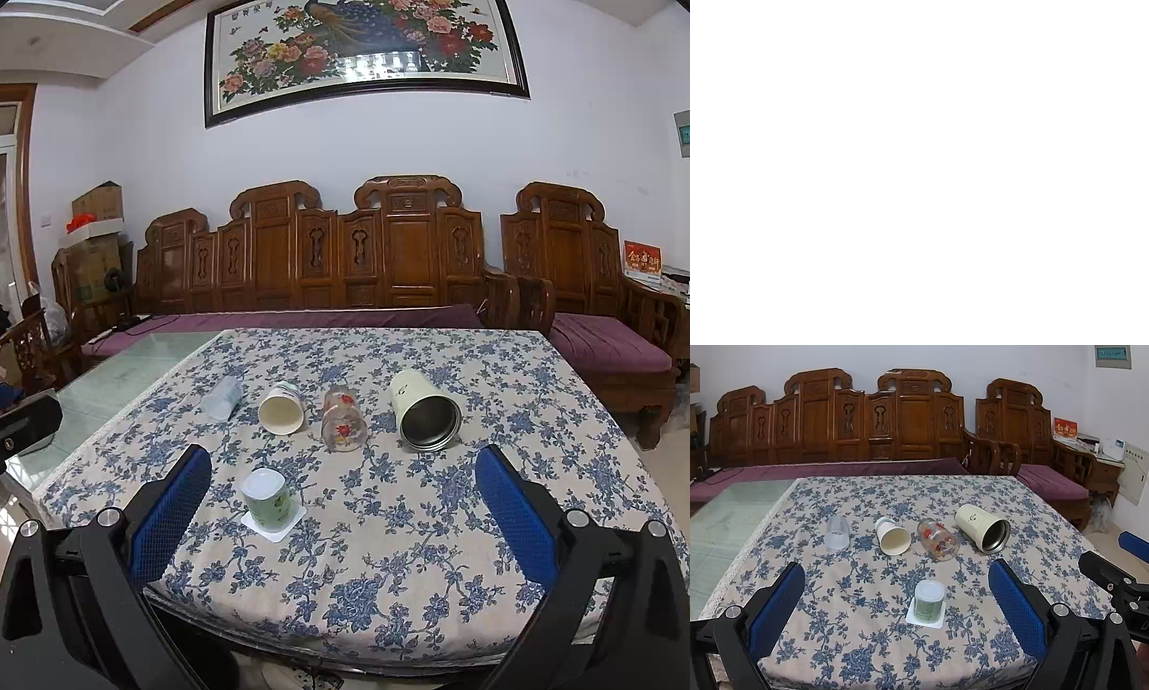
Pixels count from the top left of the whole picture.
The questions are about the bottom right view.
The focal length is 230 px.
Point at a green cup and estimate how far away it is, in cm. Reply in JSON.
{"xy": [928, 602], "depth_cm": 31.8}
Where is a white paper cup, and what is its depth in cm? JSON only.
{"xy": [893, 535], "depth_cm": 50.0}
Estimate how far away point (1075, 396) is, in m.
1.477
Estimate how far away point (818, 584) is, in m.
0.416
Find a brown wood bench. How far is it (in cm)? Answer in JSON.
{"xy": [838, 423], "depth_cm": 152.1}
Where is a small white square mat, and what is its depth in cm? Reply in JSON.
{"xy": [912, 618], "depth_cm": 35.3}
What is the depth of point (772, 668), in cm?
23.7
